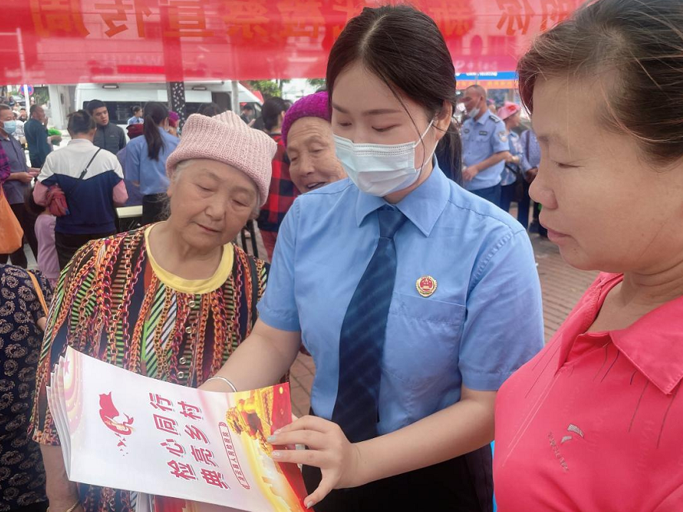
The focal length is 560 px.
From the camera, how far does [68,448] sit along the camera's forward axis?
1016 millimetres

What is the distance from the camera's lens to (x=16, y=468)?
1869 millimetres

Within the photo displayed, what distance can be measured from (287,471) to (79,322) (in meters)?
0.89

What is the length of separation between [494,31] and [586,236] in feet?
16.3

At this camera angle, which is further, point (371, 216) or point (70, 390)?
point (371, 216)

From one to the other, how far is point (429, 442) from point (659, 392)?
55 centimetres

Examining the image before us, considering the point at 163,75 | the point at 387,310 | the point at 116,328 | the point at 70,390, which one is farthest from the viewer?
the point at 163,75

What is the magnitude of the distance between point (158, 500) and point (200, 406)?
18 centimetres

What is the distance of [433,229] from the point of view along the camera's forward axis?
1.32m

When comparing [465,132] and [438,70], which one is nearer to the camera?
[438,70]

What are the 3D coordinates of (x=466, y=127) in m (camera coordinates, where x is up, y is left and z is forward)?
(1.54, -1.50, 6.59)

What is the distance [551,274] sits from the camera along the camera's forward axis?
21.0 feet

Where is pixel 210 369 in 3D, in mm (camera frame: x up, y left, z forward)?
(-334, 385, 1681)

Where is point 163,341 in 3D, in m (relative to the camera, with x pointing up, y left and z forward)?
(-0.25, 0.51, 1.64)

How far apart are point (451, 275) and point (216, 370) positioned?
81 cm

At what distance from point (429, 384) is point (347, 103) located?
2.23ft

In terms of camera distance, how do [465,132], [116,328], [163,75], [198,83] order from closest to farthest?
[116,328], [163,75], [465,132], [198,83]

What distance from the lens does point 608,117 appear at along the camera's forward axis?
727 millimetres

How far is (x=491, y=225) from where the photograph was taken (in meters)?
1.28

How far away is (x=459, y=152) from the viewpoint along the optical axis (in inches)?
82.0

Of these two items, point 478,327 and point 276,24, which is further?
point 276,24

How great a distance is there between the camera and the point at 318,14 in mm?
4839

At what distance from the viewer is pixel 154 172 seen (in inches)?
231
